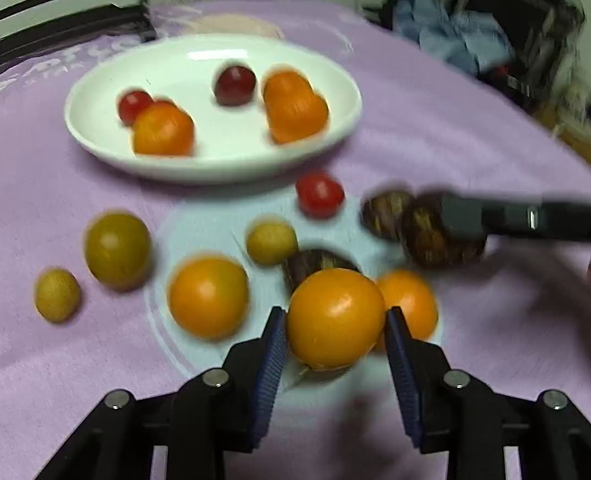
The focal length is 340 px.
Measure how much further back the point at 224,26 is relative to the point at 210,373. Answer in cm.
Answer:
34.6 cm
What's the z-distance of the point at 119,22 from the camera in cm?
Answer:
37.7 cm
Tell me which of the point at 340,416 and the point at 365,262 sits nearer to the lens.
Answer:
the point at 340,416
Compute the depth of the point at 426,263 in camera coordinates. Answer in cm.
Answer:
14.9 cm
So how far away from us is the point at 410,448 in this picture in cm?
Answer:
12.2 cm
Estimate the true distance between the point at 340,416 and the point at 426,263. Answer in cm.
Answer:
8.0 cm
